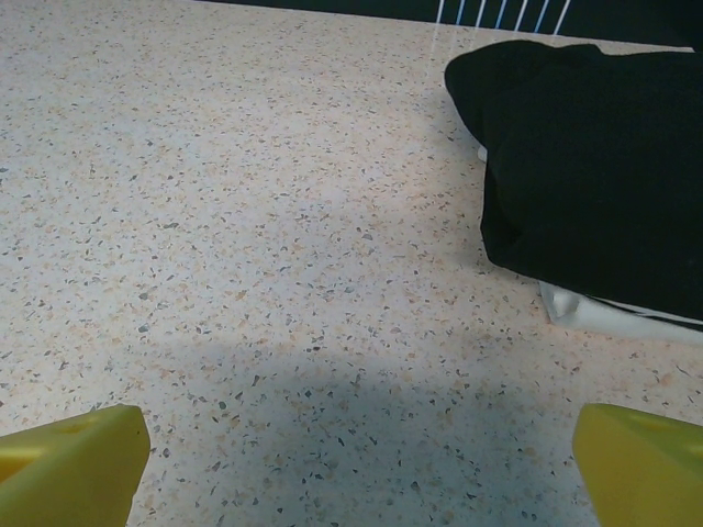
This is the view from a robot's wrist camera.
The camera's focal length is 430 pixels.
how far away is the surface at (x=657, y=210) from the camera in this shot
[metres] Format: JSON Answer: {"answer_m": 0.142}
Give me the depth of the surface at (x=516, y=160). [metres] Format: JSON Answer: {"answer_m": 0.157}
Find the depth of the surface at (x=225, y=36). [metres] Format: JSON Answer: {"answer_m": 0.354}
